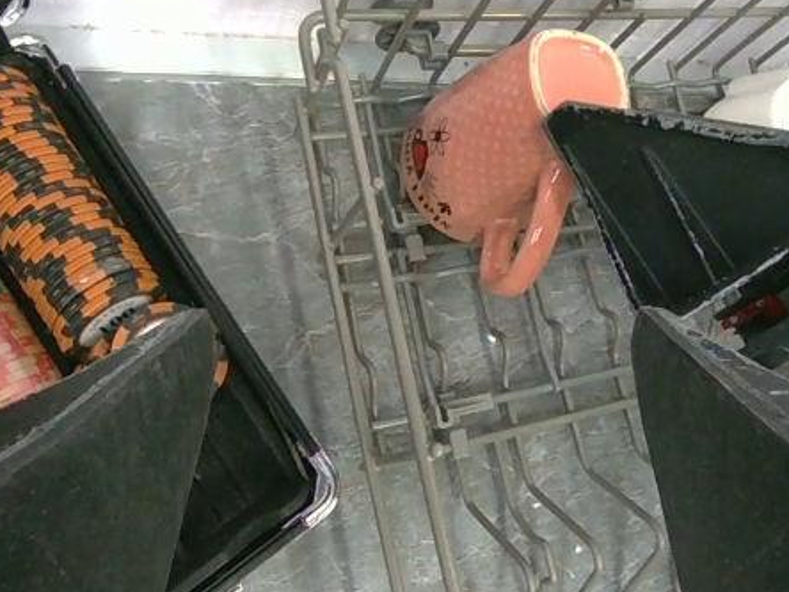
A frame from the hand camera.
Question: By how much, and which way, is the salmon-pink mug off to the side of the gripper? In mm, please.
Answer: 22 mm right

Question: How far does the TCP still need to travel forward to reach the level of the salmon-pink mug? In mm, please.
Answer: 119 mm

